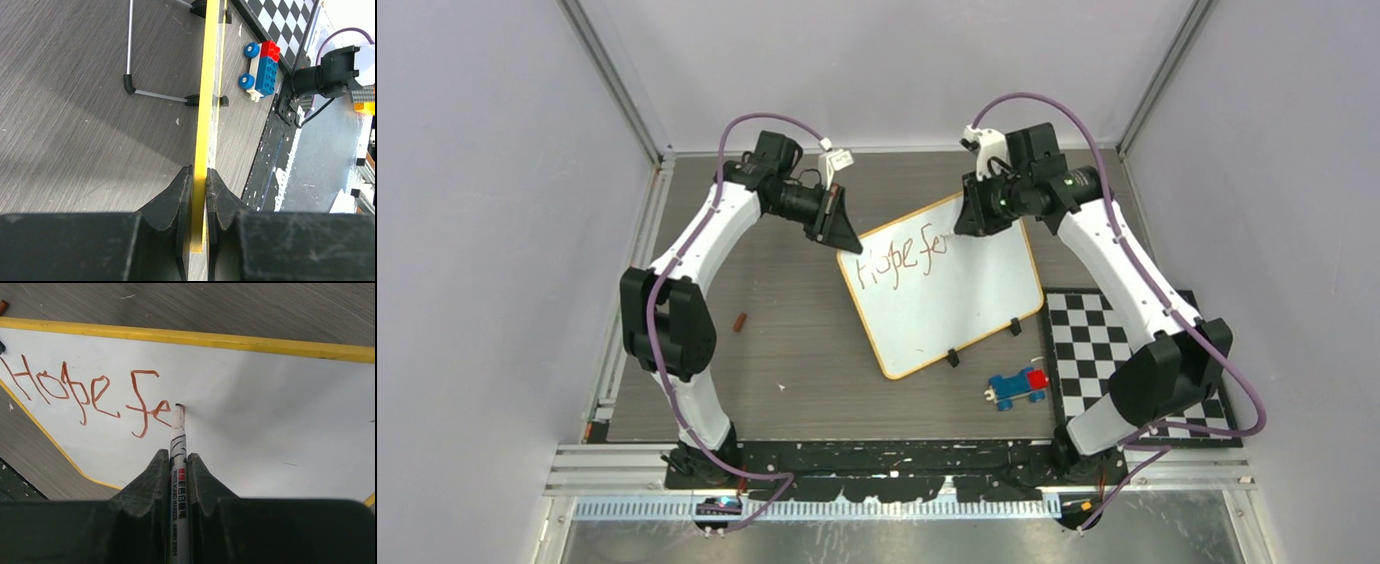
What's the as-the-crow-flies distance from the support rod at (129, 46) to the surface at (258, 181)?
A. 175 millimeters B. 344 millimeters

B

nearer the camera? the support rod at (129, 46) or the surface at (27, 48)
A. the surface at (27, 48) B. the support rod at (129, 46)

A

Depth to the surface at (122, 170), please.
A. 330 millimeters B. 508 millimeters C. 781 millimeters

A

